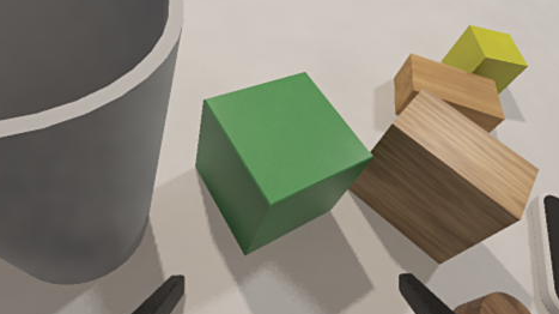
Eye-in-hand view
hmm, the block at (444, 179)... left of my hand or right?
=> Hmm, right.
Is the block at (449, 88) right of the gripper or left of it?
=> Right, judging by the image.
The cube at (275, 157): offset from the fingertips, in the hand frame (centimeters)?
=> It's 0.6 cm to the left, 4.9 cm up and 0.9 cm back.
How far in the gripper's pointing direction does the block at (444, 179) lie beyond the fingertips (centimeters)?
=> 1.1 cm forward.
